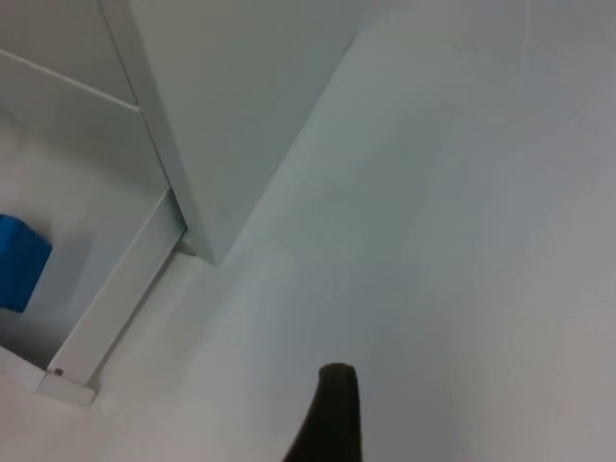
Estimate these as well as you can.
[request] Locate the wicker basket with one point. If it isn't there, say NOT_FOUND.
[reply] NOT_FOUND
